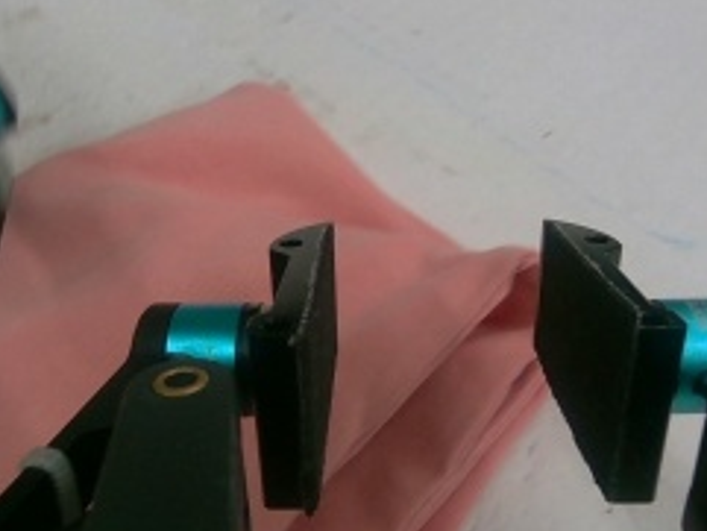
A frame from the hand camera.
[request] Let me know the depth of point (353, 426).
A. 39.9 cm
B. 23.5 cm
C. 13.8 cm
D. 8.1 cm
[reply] C. 13.8 cm
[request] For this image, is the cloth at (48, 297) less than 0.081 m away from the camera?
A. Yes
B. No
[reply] B. No
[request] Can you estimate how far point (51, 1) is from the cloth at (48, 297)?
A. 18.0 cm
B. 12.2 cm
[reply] A. 18.0 cm
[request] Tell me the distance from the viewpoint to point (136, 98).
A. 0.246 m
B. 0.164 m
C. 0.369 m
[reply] A. 0.246 m
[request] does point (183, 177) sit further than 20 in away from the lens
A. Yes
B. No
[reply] B. No
